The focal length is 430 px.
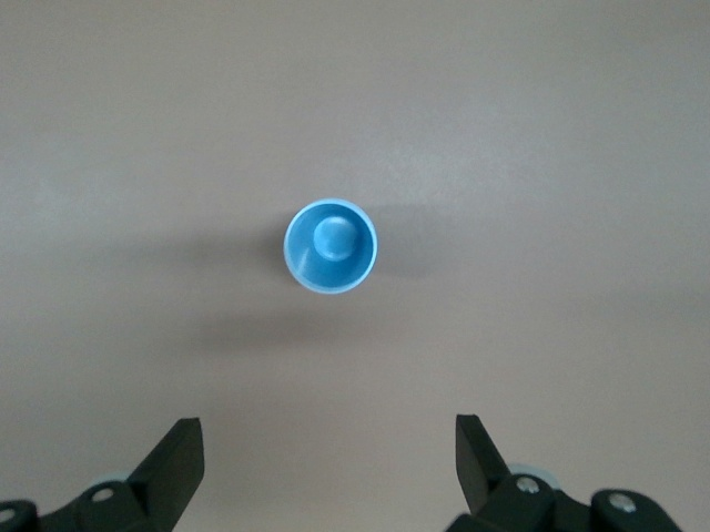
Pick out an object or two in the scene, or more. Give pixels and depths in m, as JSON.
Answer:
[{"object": "cup", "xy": [330, 247], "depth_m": 0.463}]

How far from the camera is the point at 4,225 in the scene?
46.1cm

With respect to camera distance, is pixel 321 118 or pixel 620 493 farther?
pixel 321 118

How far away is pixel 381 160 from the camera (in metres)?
0.453

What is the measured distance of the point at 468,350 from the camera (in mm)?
479

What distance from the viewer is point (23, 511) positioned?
0.097 m

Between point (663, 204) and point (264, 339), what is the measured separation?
18.03 inches

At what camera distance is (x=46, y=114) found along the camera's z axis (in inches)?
17.55

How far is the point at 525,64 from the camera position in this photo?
440 millimetres

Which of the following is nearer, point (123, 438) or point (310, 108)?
point (310, 108)

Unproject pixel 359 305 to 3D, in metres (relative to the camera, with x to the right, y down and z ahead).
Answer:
(0.002, 0.041, 0.472)

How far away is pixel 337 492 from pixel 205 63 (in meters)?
0.497

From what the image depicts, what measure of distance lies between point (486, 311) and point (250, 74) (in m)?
0.356

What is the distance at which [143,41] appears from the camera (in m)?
0.436

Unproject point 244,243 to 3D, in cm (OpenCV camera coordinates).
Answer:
(-12.2, -2.6, 46.4)

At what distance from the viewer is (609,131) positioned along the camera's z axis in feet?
1.470

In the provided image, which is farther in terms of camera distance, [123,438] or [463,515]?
[123,438]

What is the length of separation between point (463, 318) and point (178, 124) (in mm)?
369
